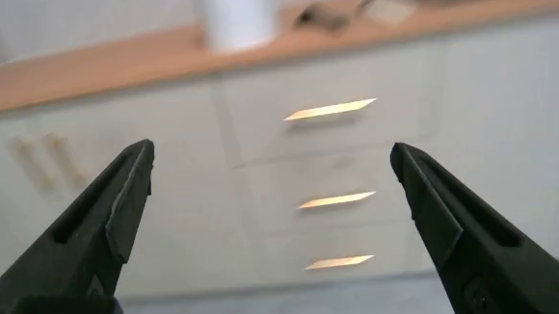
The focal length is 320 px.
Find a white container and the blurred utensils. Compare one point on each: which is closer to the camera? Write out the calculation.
White container: pixel (232, 13), depth: about 55.8 cm
Blurred utensils: pixel (327, 18), depth: about 66.7 cm
Comparison: 55.8 < 66.7
Closer: white container
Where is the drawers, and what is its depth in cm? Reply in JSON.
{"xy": [331, 111], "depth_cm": 63.8}
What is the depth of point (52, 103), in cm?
63.6
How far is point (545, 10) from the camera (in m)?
0.55
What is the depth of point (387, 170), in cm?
73.5
